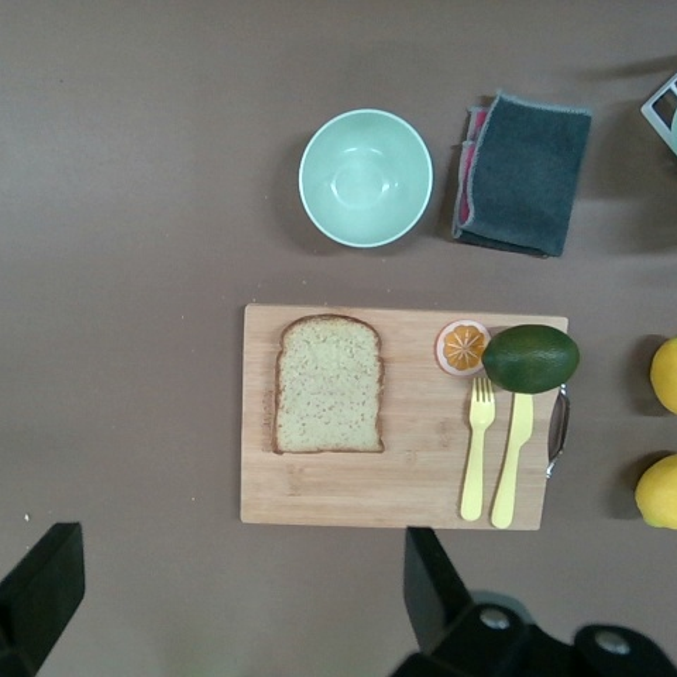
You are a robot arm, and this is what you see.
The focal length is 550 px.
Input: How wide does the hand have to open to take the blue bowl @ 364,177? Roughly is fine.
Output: 119 mm.
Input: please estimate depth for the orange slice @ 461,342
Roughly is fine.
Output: 550 mm.
